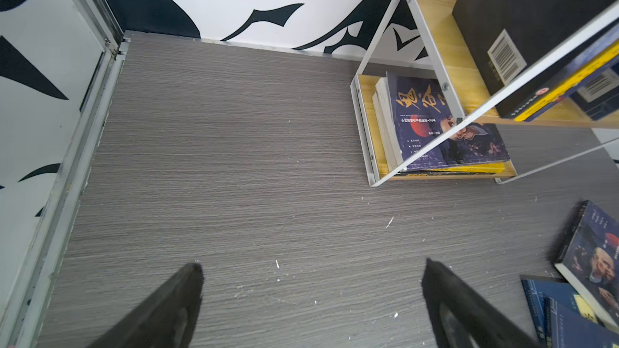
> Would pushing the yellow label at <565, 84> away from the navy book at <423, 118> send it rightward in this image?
Yes
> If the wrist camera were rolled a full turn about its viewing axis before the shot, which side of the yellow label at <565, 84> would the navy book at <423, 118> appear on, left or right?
Left
